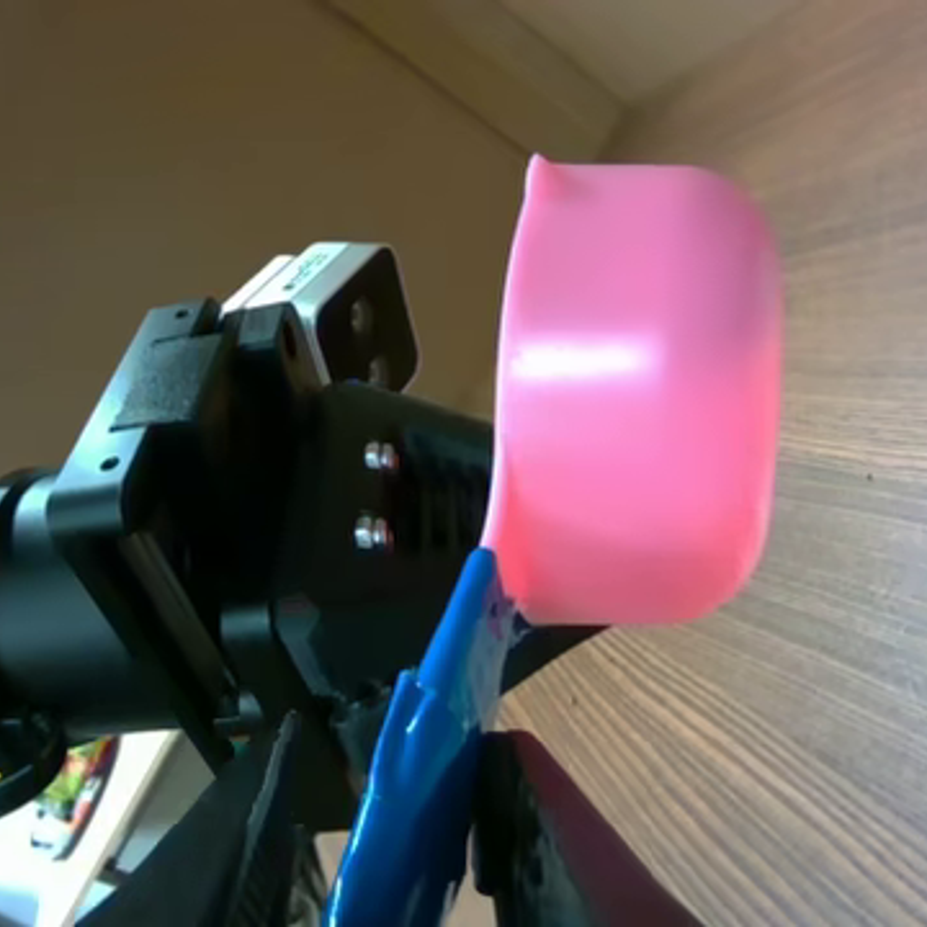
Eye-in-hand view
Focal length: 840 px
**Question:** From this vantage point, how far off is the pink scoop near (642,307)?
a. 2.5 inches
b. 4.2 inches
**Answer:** b

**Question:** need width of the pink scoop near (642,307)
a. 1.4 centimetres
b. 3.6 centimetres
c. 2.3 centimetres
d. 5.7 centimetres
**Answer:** b

